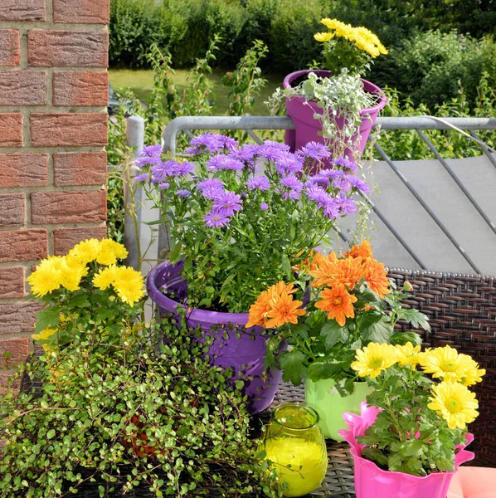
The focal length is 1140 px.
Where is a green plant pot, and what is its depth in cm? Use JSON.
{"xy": [333, 404], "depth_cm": 190.3}
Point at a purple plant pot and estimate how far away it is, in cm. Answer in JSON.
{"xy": [221, 346], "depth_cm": 189.9}
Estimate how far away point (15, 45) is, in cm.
207.7
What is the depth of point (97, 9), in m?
2.101
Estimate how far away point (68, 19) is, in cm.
209.2
